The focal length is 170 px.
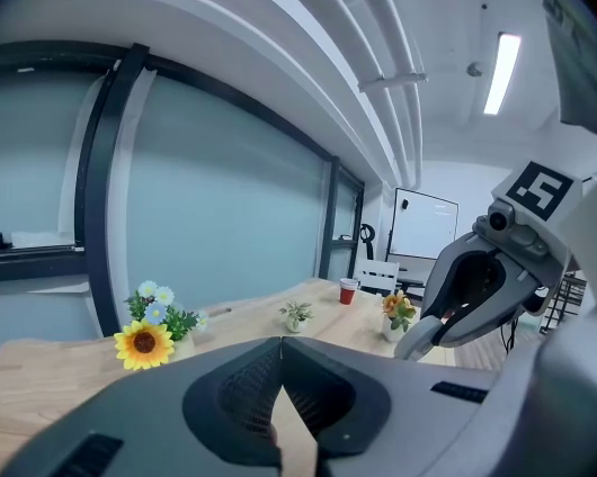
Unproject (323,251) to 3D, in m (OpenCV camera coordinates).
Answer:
(0.252, 0.127, 1.669)

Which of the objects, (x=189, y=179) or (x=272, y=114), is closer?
(x=189, y=179)

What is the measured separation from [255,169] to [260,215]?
0.968ft

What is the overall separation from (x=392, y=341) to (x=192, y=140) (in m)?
1.15

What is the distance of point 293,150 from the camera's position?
1256 mm

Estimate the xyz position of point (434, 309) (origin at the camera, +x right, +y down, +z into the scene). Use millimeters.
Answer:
(116, 58, 116)

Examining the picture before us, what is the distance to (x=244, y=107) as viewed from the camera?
85.2cm

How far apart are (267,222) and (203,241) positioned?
1.497ft

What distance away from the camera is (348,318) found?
560mm

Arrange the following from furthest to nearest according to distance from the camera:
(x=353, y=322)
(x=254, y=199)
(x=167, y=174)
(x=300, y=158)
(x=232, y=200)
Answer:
(x=300, y=158), (x=254, y=199), (x=232, y=200), (x=167, y=174), (x=353, y=322)

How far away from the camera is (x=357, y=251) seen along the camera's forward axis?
7.770 ft

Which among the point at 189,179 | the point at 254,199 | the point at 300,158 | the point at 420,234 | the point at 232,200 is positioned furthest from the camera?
the point at 420,234

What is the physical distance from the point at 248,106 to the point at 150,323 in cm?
113.6

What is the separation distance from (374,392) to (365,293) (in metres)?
0.90

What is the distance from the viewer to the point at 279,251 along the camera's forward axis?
125.5 centimetres

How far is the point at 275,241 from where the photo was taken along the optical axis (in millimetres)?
1209

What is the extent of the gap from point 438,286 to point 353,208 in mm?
2317

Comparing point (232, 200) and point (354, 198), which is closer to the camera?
point (232, 200)

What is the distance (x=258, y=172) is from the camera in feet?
3.37

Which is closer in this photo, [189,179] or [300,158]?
[189,179]

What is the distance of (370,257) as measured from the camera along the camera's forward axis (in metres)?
1.53

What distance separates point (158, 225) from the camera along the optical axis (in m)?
0.61

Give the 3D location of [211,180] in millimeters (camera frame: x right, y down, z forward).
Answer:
(-445, -309, 794)
